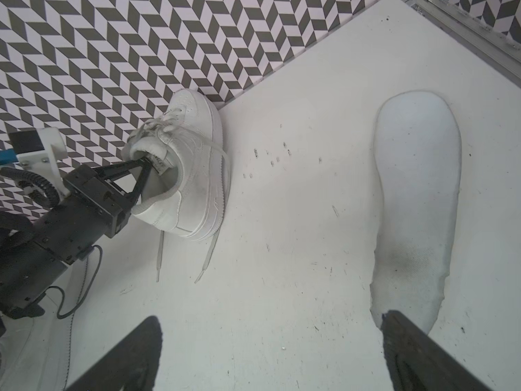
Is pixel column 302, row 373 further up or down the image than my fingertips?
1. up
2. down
2. down

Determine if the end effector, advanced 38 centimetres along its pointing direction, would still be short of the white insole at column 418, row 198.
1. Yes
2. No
2. No

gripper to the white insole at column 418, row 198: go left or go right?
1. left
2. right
2. right

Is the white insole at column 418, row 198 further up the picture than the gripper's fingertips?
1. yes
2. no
1. yes

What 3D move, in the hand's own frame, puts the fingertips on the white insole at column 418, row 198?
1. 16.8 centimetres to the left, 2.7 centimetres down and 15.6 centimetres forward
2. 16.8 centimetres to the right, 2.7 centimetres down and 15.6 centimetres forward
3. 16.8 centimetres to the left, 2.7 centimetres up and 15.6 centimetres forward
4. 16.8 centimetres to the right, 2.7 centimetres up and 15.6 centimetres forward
2. 16.8 centimetres to the right, 2.7 centimetres down and 15.6 centimetres forward

